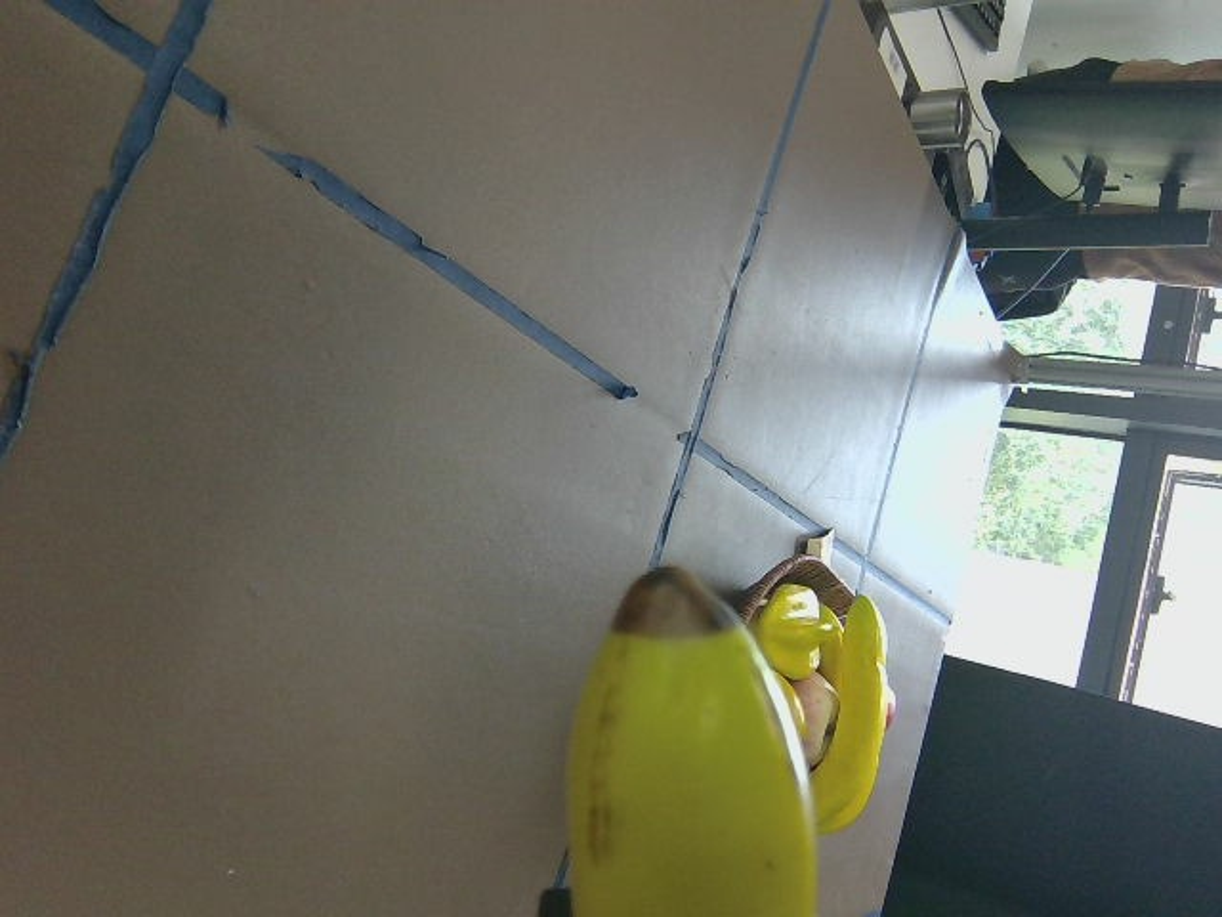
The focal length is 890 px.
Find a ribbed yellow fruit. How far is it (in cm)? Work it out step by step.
Location: (690, 784)
Opposite edges: (571, 743), (799, 743)
Apparent size = 799 - 571 = 228 px
Real size ≈ 3.4 cm
Depth = focal length × real size / apparent size = 890 × 3.4 / 228 = 13.3 cm
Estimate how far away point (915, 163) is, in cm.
87.9
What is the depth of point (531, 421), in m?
0.480
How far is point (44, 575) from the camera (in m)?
0.296
